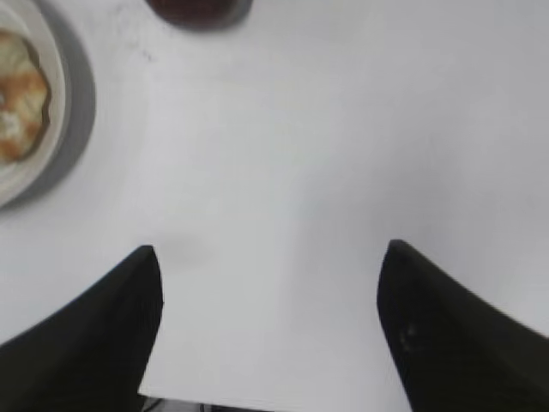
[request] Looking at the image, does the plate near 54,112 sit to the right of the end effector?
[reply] No.
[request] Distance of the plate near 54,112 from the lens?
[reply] 12.5 inches.
